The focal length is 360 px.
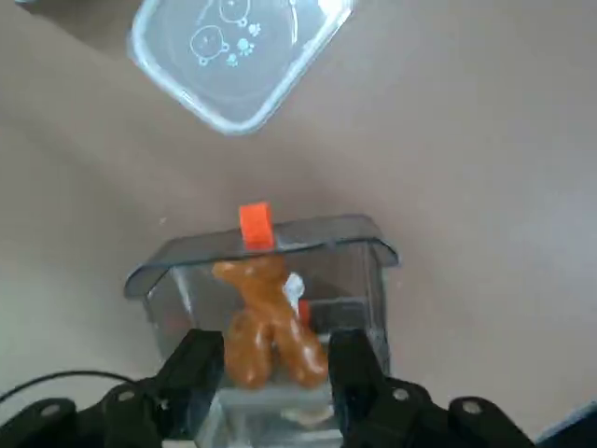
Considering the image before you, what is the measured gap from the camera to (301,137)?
11.21 inches

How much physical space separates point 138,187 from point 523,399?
440mm

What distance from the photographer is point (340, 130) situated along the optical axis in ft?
0.92

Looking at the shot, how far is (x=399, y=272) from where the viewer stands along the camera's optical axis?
1.074ft

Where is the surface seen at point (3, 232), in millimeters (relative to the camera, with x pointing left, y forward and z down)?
(267, 320, 4)

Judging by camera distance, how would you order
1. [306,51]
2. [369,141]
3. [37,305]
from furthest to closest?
[37,305]
[369,141]
[306,51]

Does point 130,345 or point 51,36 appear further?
point 130,345

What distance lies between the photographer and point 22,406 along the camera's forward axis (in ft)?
1.30

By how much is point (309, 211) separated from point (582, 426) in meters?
0.39

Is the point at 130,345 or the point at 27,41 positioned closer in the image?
the point at 27,41

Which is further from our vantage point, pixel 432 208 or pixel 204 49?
pixel 432 208

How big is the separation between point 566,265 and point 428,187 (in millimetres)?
151

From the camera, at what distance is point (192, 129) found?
28.4 centimetres

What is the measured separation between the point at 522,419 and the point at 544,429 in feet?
0.10

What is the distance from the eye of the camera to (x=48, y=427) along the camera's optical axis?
83 millimetres

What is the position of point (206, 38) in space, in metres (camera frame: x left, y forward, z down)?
(0.069, 0.259, -0.137)

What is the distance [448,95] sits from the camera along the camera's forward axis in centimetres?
27.1

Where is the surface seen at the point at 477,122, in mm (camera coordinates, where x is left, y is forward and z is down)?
(-136, 277, -81)

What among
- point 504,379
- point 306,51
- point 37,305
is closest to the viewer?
point 306,51

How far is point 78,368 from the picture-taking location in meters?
0.38

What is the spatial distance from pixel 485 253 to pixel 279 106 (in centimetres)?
21.8

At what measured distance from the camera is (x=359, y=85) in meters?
0.27

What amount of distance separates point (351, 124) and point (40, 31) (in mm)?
237
